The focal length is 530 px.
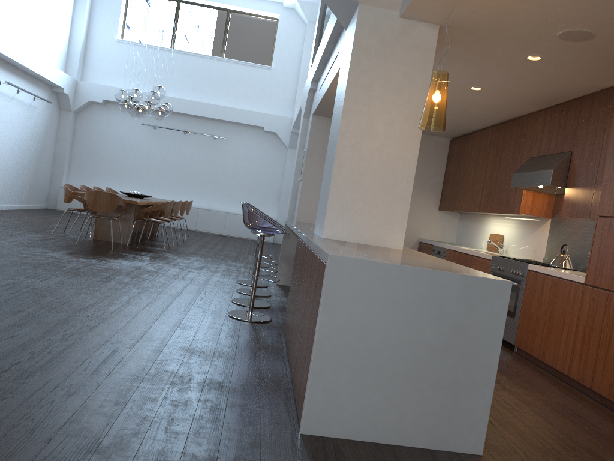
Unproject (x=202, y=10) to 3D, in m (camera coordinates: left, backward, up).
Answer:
(2.81, -14.37, 5.94)

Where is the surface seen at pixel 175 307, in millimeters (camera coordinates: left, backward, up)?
(1164, -4725, -685)

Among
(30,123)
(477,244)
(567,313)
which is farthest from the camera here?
(30,123)

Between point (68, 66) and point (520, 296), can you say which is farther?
point (68, 66)

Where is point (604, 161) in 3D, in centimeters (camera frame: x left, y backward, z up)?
(-252, -450, 59)

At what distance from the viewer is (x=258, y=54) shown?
47.7 ft

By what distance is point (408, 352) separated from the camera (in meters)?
2.53

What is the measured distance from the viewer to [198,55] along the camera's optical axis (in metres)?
14.1

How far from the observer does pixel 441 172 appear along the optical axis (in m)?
8.49

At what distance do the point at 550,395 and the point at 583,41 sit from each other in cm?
250

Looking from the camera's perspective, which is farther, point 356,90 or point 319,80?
point 319,80

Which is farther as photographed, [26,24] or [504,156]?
[26,24]

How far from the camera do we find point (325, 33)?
663 centimetres

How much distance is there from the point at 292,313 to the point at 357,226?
2.56 feet

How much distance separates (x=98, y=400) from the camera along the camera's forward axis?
252cm

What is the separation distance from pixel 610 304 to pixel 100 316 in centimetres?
375

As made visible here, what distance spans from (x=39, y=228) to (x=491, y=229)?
7.33 meters

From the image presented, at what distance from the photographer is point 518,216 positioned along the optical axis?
651 centimetres

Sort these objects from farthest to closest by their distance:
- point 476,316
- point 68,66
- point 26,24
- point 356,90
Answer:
point 68,66
point 26,24
point 356,90
point 476,316

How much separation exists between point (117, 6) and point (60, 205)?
538 cm

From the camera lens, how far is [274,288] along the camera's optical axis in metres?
6.66

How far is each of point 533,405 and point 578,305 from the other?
1081mm

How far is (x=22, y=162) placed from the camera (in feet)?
39.2
